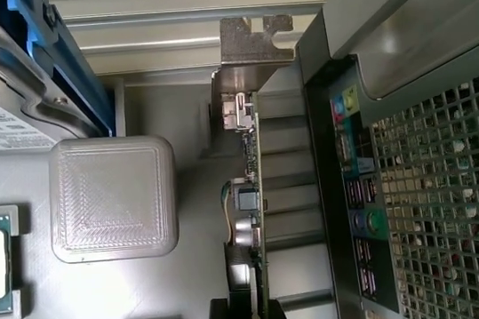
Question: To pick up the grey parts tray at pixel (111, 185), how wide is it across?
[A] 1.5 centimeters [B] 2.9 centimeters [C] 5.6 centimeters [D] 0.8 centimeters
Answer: B

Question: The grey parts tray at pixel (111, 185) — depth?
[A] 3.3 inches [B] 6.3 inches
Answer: A

